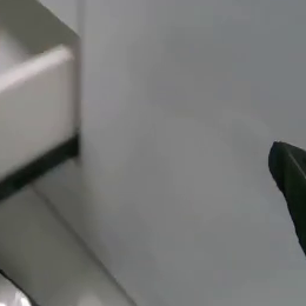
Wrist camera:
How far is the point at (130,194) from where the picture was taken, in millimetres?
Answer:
397 millimetres from the camera.
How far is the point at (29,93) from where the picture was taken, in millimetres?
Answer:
359 millimetres from the camera.
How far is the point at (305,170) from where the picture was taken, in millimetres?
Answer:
117 millimetres from the camera.
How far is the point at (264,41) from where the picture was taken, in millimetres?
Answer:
203 millimetres from the camera.
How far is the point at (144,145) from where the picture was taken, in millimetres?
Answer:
331 millimetres from the camera.
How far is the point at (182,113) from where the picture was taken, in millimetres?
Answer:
275 millimetres from the camera.
